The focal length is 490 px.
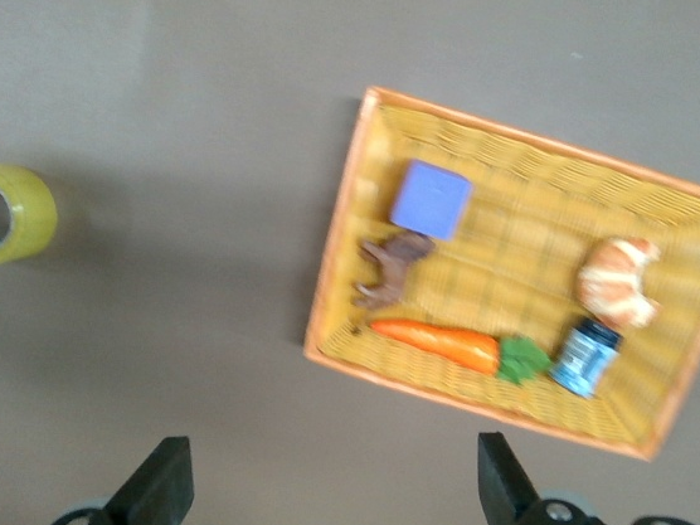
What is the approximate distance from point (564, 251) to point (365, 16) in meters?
0.331

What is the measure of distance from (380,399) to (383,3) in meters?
0.442

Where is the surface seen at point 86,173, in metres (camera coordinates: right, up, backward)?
(-0.300, 0.102, -0.564)

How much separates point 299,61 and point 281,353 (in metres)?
0.330

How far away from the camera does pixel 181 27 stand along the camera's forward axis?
52.8 centimetres

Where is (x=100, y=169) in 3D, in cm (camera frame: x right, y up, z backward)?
(-28.4, 10.6, -56.2)

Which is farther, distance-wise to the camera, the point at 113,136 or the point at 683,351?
the point at 113,136

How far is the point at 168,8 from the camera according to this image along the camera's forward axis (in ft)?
1.727

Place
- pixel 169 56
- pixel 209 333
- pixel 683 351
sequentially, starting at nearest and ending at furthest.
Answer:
1. pixel 683 351
2. pixel 169 56
3. pixel 209 333

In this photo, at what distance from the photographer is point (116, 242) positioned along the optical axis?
57.5 cm

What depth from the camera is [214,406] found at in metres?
0.600

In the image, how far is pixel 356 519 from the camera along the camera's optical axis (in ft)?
2.004

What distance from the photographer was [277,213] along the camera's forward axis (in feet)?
1.814

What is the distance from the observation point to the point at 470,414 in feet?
1.889

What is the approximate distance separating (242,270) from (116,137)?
203 mm

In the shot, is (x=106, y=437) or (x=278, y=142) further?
(x=106, y=437)

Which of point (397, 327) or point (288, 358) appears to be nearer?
point (397, 327)

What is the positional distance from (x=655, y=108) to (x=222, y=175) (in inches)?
18.64

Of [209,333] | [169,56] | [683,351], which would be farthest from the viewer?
[209,333]

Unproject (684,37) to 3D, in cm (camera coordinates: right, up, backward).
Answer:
(34.5, 23.3, -48.5)

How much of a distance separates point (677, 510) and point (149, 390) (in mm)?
664

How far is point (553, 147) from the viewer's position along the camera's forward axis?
0.448 meters

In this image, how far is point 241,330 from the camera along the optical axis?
22.85 inches
